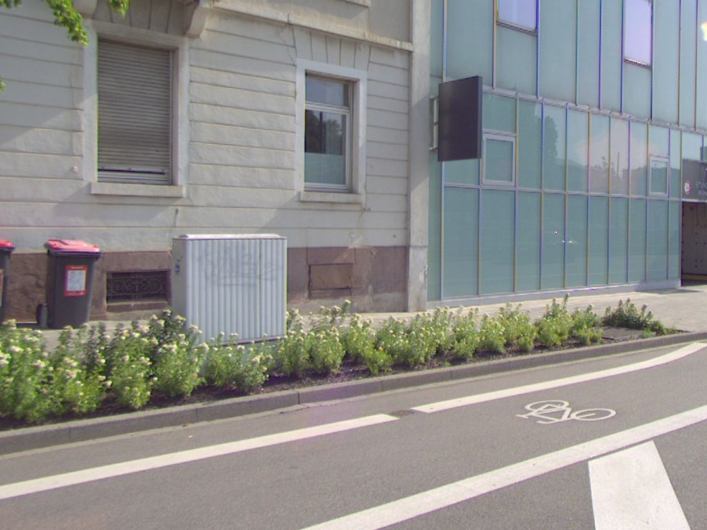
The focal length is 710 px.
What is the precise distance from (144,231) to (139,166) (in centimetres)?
93

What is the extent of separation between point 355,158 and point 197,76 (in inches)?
127

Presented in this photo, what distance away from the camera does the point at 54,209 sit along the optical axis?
9.96 meters

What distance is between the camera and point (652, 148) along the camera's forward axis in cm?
1894

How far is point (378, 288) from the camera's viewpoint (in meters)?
13.2

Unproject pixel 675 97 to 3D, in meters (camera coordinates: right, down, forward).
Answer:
(9.30, -4.63, 19.63)

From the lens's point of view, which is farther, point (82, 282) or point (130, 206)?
point (130, 206)

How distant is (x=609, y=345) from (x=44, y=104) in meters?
8.29

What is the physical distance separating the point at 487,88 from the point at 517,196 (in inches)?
95.5

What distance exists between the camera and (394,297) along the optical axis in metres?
13.5

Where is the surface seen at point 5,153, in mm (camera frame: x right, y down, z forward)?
(-4460, -1406, 9606)

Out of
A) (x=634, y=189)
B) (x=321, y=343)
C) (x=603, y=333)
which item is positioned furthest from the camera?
(x=634, y=189)

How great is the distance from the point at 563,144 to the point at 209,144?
9.16m

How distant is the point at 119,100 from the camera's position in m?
10.6

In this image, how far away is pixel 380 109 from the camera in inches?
515

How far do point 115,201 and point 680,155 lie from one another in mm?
16019

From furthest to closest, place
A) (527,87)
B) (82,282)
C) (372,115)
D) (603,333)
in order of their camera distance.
(527,87) → (372,115) → (603,333) → (82,282)

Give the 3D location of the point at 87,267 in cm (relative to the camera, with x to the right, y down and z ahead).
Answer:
(-335, 2, 943)

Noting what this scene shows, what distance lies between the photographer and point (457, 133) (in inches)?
533

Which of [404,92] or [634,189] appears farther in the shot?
[634,189]

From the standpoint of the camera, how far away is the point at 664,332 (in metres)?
11.2

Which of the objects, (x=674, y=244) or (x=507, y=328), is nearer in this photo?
(x=507, y=328)

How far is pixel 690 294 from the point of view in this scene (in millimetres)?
17406
